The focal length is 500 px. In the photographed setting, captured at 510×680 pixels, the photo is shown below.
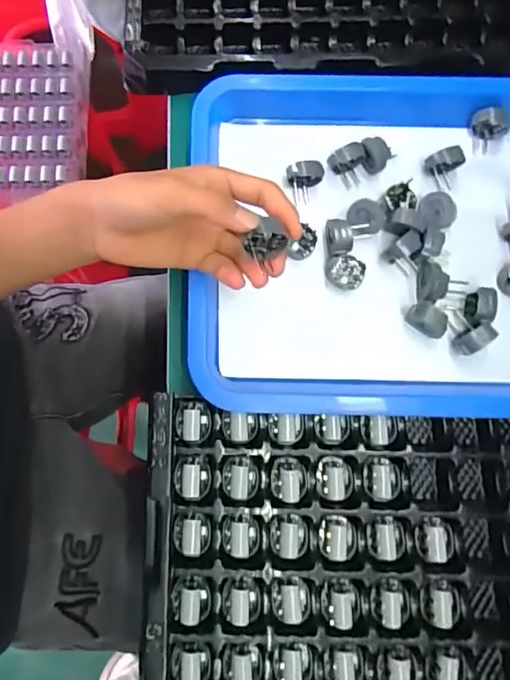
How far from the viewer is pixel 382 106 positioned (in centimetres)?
40.8

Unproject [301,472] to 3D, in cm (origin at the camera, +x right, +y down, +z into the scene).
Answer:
(3.0, 9.0, 37.0)

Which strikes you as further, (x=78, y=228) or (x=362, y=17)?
(x=362, y=17)

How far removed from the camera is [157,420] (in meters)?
0.34

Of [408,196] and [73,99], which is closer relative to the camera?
[408,196]

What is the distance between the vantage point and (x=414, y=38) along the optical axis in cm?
42.7

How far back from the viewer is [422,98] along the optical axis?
40.4 cm

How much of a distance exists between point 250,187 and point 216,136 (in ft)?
0.41

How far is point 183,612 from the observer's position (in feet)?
1.14

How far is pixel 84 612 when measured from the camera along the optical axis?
1.524 ft

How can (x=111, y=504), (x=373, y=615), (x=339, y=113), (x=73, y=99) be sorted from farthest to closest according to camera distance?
(x=73, y=99) → (x=111, y=504) → (x=339, y=113) → (x=373, y=615)

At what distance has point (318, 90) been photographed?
1.278 ft

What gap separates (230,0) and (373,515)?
426mm

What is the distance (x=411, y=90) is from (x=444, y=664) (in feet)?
1.33

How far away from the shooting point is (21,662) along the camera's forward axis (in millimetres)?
988

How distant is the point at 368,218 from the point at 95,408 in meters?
0.36

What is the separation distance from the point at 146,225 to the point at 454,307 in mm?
249

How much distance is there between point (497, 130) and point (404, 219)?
0.12m

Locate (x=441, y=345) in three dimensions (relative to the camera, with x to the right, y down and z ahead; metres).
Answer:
(0.141, 0.001, 0.409)

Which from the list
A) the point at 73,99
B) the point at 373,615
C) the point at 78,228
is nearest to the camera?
the point at 78,228

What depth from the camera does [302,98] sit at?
0.39m

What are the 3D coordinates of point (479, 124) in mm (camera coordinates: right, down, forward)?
(184, -180, 419)
